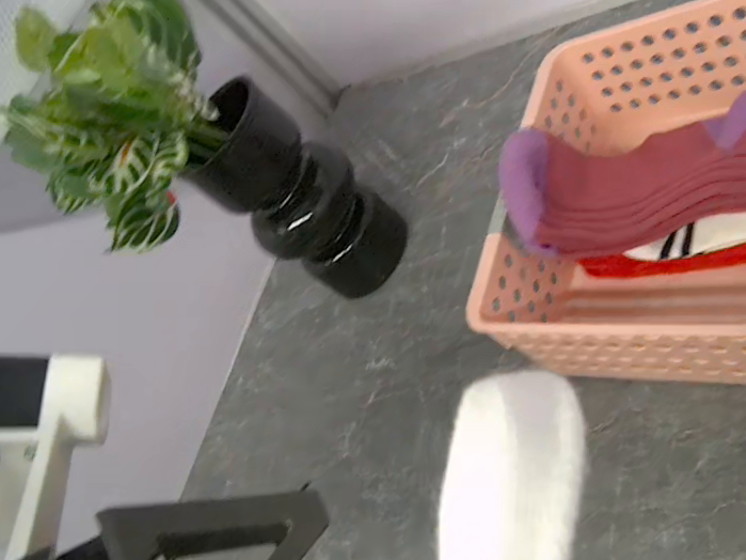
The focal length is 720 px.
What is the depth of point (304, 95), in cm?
84.6
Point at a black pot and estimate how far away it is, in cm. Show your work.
Position in the image: (322, 220)
Opposite edges: (225, 141), (393, 271)
Apparent size = √((393 - 225)² + (271 - 141)²) = 212 px
Real size ≈ 17.3 cm
Depth = focal length · real size / apparent size = 720 · 17.3 / 212 = 58.8 cm
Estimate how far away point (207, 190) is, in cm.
53.8
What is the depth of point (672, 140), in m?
0.457
